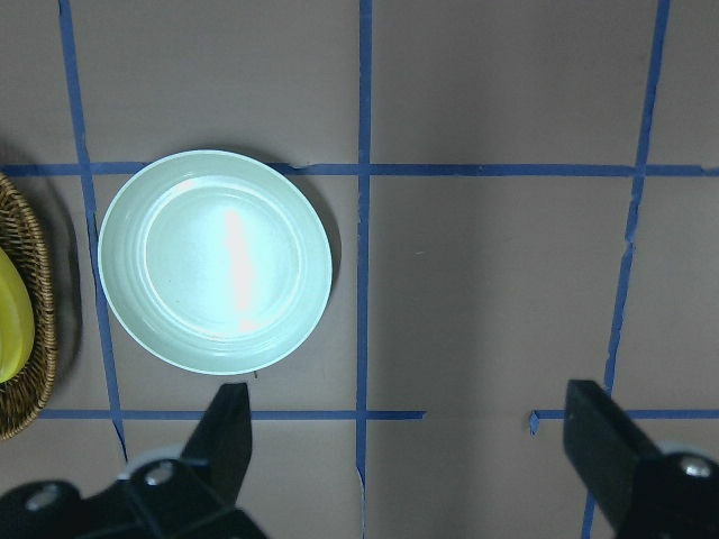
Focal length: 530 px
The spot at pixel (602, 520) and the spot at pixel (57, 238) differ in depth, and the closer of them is the spot at pixel (57, 238).
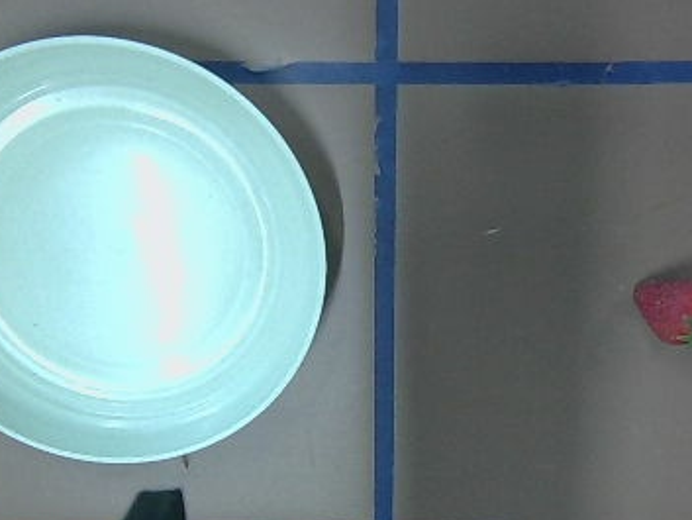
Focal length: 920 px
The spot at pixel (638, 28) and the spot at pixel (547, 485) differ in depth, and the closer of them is the spot at pixel (638, 28).
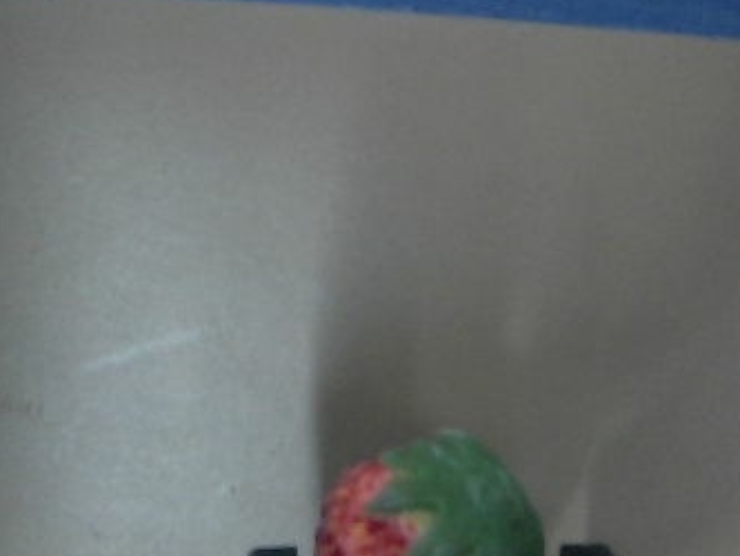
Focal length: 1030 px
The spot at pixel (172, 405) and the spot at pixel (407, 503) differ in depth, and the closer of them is the spot at pixel (407, 503).
